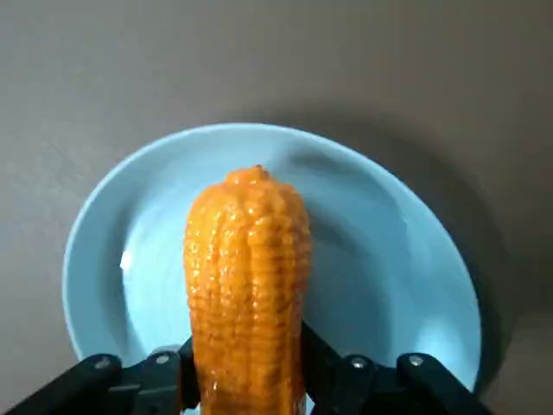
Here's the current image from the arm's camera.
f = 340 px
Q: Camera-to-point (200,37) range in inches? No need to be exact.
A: ~5in
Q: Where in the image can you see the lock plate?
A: no lock plate in view
